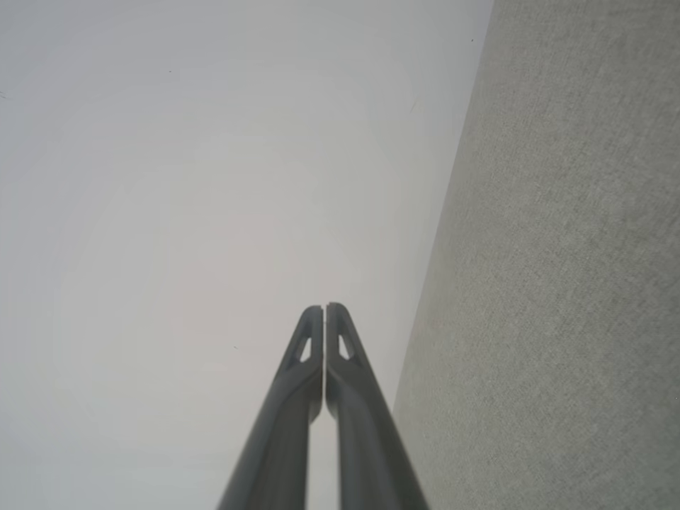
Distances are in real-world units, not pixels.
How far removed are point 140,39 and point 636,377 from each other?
1.848 feet

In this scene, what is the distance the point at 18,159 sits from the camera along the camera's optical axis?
446 mm

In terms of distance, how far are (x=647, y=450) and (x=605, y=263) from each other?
8.1 centimetres

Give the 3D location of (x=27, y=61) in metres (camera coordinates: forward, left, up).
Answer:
(0.401, 0.395, 0.246)

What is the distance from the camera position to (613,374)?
16.4 cm

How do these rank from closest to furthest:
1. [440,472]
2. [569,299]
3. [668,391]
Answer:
[668,391] < [569,299] < [440,472]

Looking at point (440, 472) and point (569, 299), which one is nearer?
point (569, 299)

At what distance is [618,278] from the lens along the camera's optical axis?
6.38 inches

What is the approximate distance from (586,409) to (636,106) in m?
0.144

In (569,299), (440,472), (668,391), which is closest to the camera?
(668,391)

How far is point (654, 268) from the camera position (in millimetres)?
146

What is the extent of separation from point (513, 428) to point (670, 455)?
0.352 ft

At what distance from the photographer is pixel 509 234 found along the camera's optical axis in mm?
251

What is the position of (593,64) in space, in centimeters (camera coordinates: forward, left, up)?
(18.1, -13.0, 9.8)

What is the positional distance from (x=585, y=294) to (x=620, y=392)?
0.153 ft

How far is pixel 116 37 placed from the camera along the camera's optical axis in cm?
40.9

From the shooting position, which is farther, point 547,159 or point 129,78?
point 129,78

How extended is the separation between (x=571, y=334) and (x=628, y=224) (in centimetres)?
6.4

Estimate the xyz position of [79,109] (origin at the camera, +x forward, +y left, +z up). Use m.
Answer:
(0.435, 0.347, 0.195)

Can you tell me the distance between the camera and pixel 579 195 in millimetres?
187

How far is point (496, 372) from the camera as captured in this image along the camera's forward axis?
0.852ft

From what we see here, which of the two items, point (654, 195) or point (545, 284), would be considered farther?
point (545, 284)

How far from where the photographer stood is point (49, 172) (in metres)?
0.459
